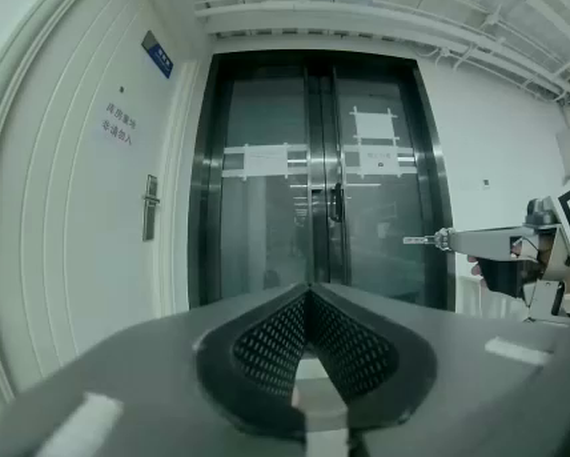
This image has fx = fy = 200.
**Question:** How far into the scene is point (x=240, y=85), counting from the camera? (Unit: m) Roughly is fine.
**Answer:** approx. 1.38m

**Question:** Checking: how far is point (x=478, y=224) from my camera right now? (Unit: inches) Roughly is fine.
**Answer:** approx. 45in

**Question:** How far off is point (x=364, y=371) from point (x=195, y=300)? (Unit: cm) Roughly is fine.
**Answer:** approx. 144cm

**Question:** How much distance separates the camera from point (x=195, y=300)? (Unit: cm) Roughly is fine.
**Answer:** approx. 129cm

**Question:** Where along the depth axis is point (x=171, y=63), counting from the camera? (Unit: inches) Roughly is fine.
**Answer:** approx. 33in

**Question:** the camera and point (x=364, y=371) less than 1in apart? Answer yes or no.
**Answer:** no

